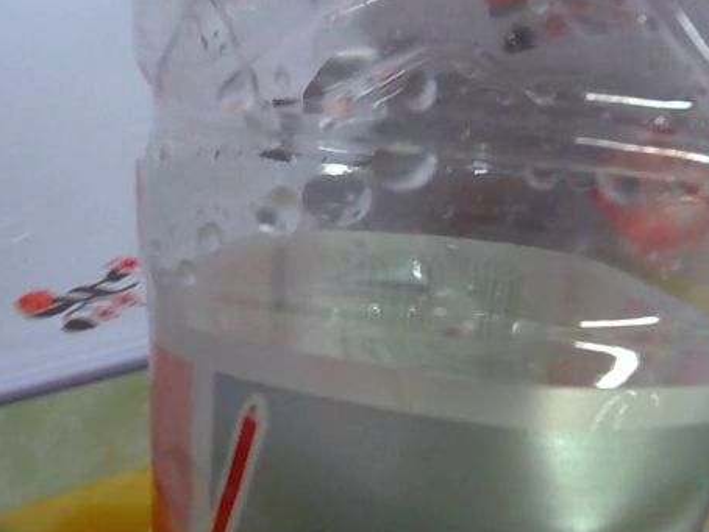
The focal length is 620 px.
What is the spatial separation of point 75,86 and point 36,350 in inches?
10.27

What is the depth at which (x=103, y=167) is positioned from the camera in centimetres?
40.5

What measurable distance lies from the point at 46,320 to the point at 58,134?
184 millimetres

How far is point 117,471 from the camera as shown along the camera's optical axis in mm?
510

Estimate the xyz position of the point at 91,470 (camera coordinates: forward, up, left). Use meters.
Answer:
(0.512, -0.164, 0.211)

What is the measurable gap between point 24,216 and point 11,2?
15.2cm

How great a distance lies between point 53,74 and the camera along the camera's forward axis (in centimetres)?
34.8

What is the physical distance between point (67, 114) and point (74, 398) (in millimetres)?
282

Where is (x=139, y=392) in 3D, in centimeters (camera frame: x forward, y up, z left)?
(54.9, -10.9, 18.5)

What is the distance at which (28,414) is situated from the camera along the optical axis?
0.544m

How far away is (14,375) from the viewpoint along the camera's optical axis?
542mm

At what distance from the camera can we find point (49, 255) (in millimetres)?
449

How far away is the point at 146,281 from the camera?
0.484 metres

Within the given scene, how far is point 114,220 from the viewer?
44.0 centimetres

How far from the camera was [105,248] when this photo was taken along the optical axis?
45.8 cm

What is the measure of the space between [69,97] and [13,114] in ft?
0.109

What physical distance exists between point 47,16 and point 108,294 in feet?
0.756

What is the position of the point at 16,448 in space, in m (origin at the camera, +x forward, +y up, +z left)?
(0.526, -0.150, 0.277)
